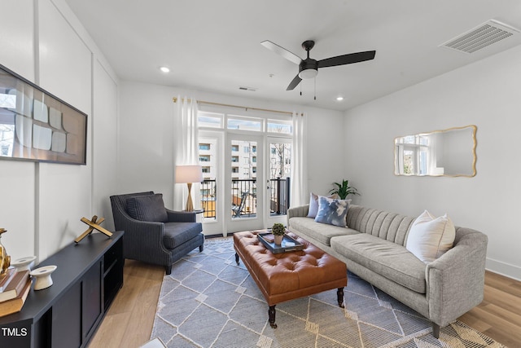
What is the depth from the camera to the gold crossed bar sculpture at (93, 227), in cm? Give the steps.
Opposite edges: (73, 241), (112, 234)
True size across the line of sight ≈ 39.9 cm
Apparent size = sqrt((112 - 73)^2 + (241 - 234)^2) = 40 px
Focal length ≈ 210 px
Distance from the camera = focal length * true size / apparent size = 210 * 39.9 / 40 = 209.5 cm
